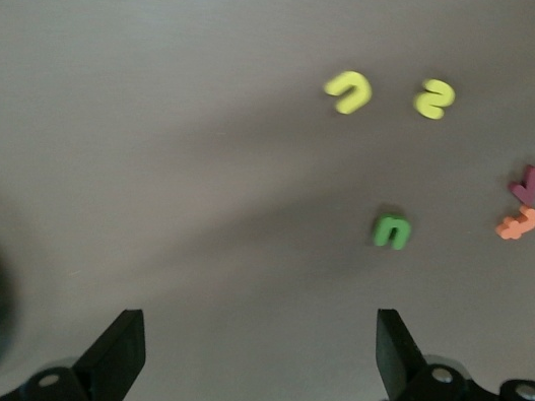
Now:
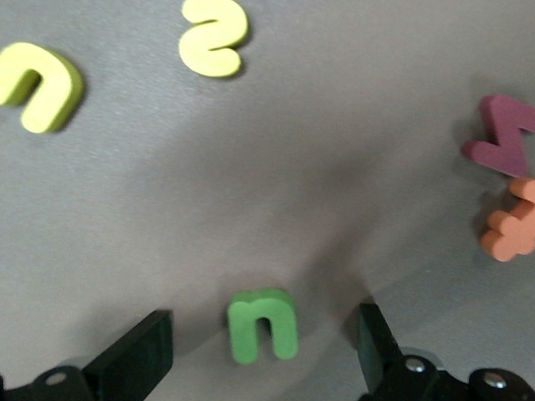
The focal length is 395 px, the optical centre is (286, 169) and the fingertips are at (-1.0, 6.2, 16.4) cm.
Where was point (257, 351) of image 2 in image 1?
[386, 242]
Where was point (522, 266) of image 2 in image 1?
[511, 244]
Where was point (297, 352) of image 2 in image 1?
[402, 248]
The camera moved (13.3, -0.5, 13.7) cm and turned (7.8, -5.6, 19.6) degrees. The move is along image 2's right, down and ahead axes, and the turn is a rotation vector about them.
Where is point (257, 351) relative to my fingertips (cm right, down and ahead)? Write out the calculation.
In image 1: (386, 242)
Lens distortion: small
Without the rotation = (386, 242) rotated by (-7.8, 5.6, -19.6) degrees = (461, 254)
Parallax in x = 461 − 257 = 204 px
Pixels from centre = 461 − 286 = 175 px
Depth = (focal length × move right − pixels from centre × move ahead) / parallax = (395 × 13.3 − 175 × 13.7) / 204 = (5253.5 − 2397.5) / 204 = 2856 / 204 = 14.0 cm
Right of the camera = (x − centre x) × depth / focal length = (257 − 286) × 14.0 / 395 = -1.0 cm
Down from the camera = (y − centre y) × depth / focal length = (351 − 169) × 14.0 / 395 = 6.5 cm
From the fingertips = (right, down, depth) − fingertips = (-1.0, 6.5, 14.0) − (-1.0, 6.2, 16.4) = (0.0, 0.3, -2.4) cm
Would closing now pinch that exact spot? yes
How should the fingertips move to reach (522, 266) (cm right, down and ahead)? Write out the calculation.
In image 1: (511, 244)
Lens distortion: small
Without the rotation = (511, 244) rotated by (-7.8, 5.6, -19.6) degrees = (594, 212)
Parallax in x = 594 − 522 = 72 px
Pixels from centre = 594 − 286 = 308 px
Depth = (focal length × move right − pixels from centre × move ahead) / parallax = (395 × 13.3 − 308 × 13.7) / 72 = (5253.5 − 4219.6) / 72 = 1033.9 / 72 = 14.4 cm
Right of the camera = (x − centre x) × depth / focal length = (522 − 286) × 14.4 / 395 = 8.6 cm
Down from the camera = (y − centre y) × depth / focal length = (266 − 169) × 14.4 / 395 = 3.5 cm
From the fingertips = (right, down, depth) − fingertips = (8.6, 3.5, 14.4) − (-1.0, 6.2, 16.4) = (9.6, -2.7, -2.0) cm
Would closing now pinch that exact spot? no
